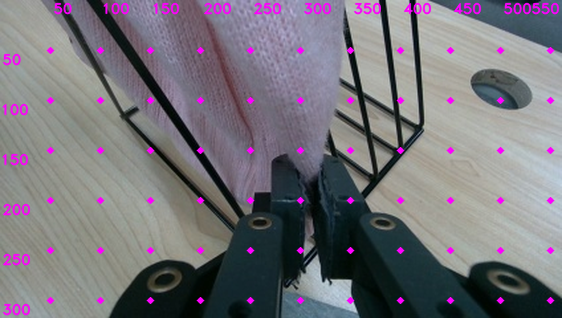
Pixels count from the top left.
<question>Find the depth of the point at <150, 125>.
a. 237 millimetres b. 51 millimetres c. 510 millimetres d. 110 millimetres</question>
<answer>a. 237 millimetres</answer>
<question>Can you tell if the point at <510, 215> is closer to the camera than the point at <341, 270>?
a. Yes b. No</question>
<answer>b. No</answer>
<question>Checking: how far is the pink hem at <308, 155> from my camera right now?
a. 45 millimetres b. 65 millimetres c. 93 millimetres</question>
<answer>c. 93 millimetres</answer>
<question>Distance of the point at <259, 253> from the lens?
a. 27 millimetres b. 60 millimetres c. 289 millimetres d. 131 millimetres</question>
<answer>b. 60 millimetres</answer>
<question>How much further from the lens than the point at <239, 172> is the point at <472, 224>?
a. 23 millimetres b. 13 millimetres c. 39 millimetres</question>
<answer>c. 39 millimetres</answer>
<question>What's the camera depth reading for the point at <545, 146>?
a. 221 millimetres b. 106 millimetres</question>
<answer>a. 221 millimetres</answer>
